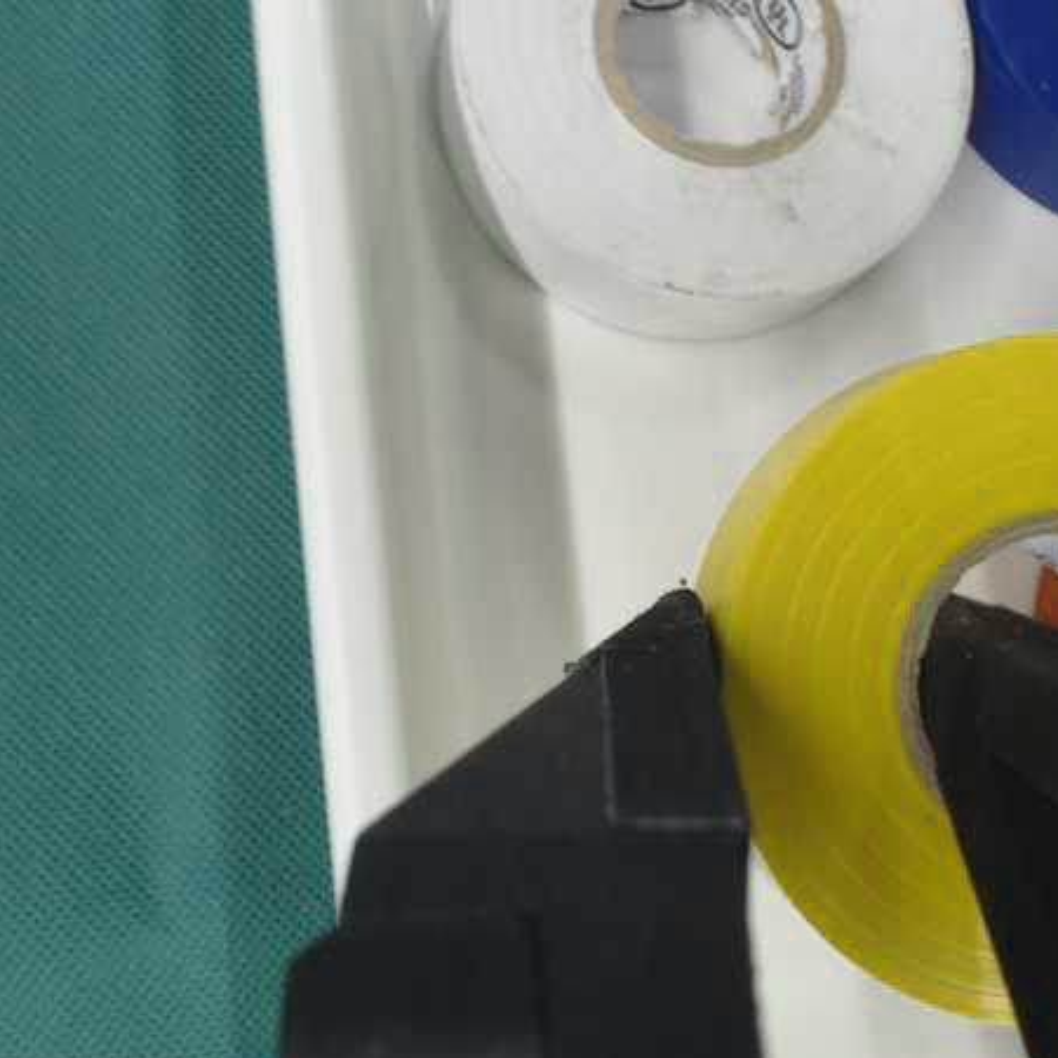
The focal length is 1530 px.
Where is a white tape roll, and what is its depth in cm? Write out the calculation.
Location: (673, 229)
Edge pixels: (457, 169), (951, 169)
Apparent span = 951 - 457 = 494 px
Physical span ≈ 7.1 cm
Depth = focal length · physical span / apparent span = 1530 · 7.1 / 494 = 22.0 cm
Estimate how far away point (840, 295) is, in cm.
24.0
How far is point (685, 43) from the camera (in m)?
0.224
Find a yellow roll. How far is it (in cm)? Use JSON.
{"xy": [913, 471], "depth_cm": 15.4}
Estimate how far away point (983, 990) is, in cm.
15.7
